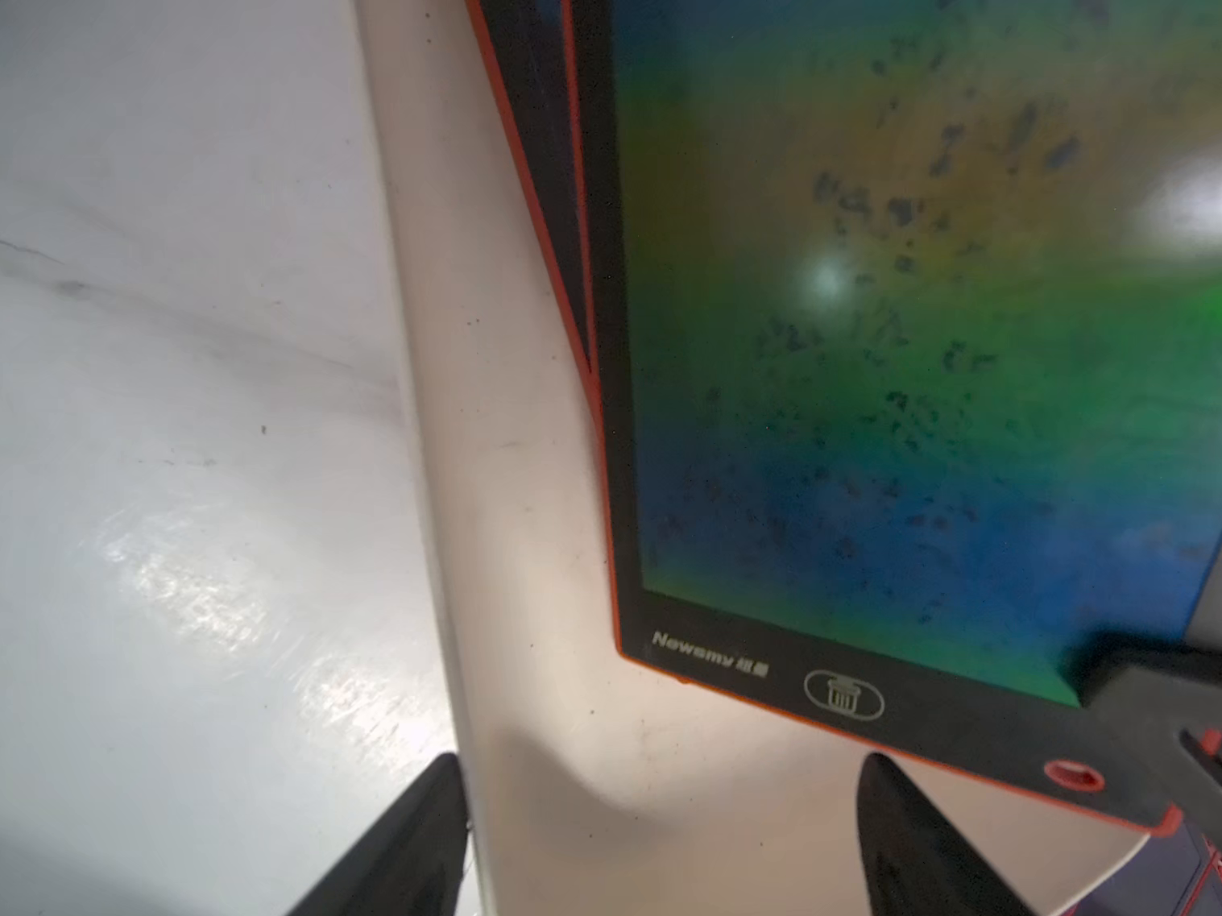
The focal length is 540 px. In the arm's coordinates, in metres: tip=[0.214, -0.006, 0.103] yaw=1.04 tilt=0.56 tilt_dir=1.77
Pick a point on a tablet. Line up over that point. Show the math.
Tablet: pixel (1018, 273)
Where the gripper would land: (556, 614)
Error right in the picture ≈ 0.057 m
Error up in the picture ≈ 0.083 m
Picture right, in the arm's axes = (cos(yaw), sin(yaw)) = (cos(1.04), sin(1.04)) = (0.506, 0.862)
Picture up, in the arm's axes = (-sin(yaw), cos(yaw)) = (-0.862, 0.506)
Move = error right × picture right + error up × picture up = 0.057 × (0.506, 0.862) + 0.083 × (-0.862, 0.506) = (-0.043, 0.091) m
New position = tip + move = (0.214, -0.006) + (-0.043, 0.091) = (0.171, 0.085) m
Distance to move = √((-0.043)² + 0.091²) = 0.101 m
Lined up already (within 0.02 m)? 0.101 ≥ 0.02, so no
